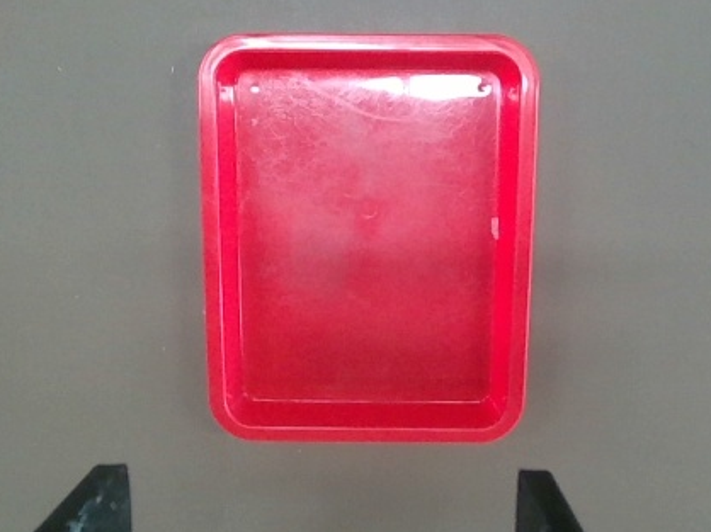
Q: distance between pixel (x=359, y=480) and pixel (x=291, y=498)?
Options: 11.2 centimetres | 19.2 centimetres | 6.5 centimetres | 33.0 centimetres
6.5 centimetres
Find the distance between pixel (x=249, y=362) and the camera.
Options: 34.3 centimetres | 58.2 centimetres
58.2 centimetres
In this picture, how far from the camera is pixel (x=291, y=498)?
Options: 60.7 centimetres | 86.7 centimetres
60.7 centimetres
Estimate depth: pixel (x=318, y=405).
Options: 27.2 centimetres | 12.7 centimetres | 58.3 centimetres | 124.9 centimetres
58.3 centimetres
please estimate depth for pixel (x=483, y=384)
Options: 38.0 centimetres | 87.9 centimetres | 57.8 centimetres | 133.8 centimetres
57.8 centimetres
Estimate depth: pixel (x=359, y=480).
Options: 22.3 centimetres | 60.1 centimetres | 13.6 centimetres | 36.6 centimetres
60.1 centimetres
Tell me the distance from the viewpoint to pixel (x=159, y=367).
Options: 39.5 centimetres | 17.8 centimetres | 58.8 centimetres | 26.5 centimetres
58.8 centimetres
Taking 30 centimetres as the threshold, is pixel (x=121, y=449) beyond it from the camera?
Options: Yes | No
Yes
